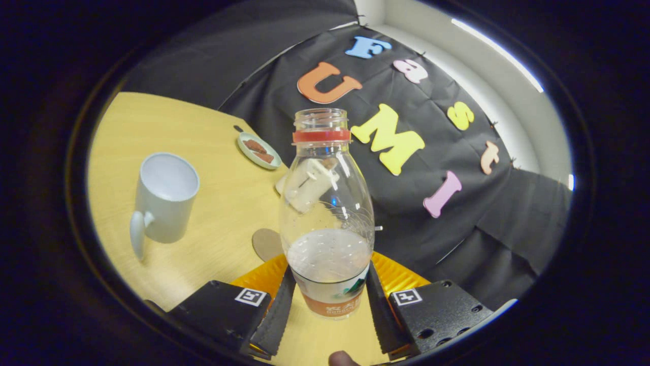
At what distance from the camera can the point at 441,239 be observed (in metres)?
0.811

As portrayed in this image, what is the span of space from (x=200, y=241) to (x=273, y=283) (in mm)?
215

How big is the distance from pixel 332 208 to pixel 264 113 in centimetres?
96.3

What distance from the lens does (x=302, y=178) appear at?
90 mm

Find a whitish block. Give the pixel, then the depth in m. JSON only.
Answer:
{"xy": [311, 185], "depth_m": 0.089}

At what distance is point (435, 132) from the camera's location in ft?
2.536

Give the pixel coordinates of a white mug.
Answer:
(162, 203)

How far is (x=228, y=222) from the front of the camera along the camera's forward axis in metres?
0.293

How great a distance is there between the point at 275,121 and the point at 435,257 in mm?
1346

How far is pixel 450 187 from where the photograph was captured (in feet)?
2.568

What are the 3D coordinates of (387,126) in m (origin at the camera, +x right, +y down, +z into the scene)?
(0.305, -0.383, 0.786)

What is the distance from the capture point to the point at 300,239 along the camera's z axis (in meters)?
0.093

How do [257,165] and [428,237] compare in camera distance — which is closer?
[257,165]

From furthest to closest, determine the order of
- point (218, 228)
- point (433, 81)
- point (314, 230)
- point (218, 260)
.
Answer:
point (433, 81) → point (218, 228) → point (218, 260) → point (314, 230)

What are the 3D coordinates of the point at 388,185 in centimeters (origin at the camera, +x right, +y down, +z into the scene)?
(29.5, -2.1, 80.4)

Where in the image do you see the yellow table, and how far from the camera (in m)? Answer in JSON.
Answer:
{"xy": [203, 132], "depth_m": 0.454}

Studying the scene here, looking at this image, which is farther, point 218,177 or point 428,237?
point 428,237

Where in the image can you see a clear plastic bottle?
(327, 203)

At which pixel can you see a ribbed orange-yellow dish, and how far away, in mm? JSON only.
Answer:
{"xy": [259, 278], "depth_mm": 91}

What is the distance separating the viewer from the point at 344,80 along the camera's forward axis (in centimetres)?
78.1

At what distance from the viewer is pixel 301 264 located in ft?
0.314

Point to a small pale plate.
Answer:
[258, 151]

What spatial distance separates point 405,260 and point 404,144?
75.6 centimetres
